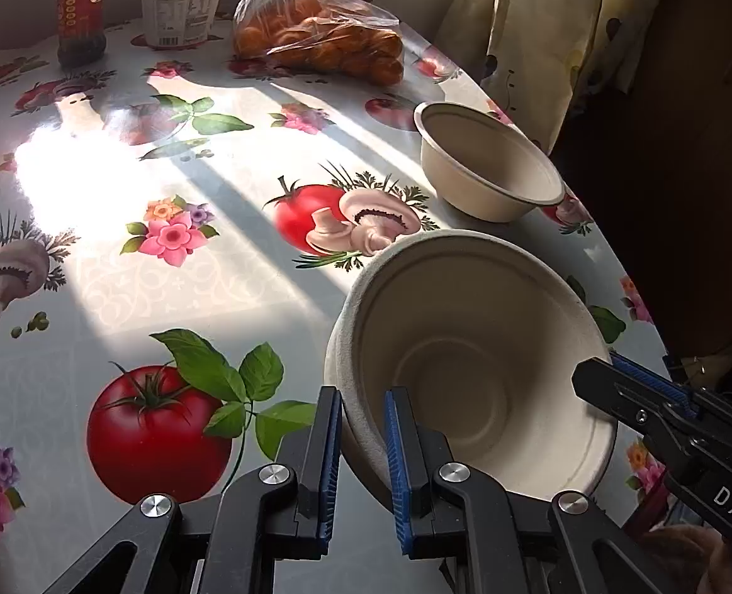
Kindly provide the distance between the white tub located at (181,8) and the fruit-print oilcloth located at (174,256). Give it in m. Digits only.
0.351
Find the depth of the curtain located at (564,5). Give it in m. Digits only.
0.402
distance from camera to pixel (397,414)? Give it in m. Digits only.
0.105
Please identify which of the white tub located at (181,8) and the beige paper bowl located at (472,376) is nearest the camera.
beige paper bowl
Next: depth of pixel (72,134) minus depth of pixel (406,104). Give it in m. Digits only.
-0.155
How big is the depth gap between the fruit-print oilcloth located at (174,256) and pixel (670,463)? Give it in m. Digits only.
0.108
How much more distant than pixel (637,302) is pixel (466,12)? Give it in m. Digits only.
0.288
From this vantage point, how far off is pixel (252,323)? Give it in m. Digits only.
0.191
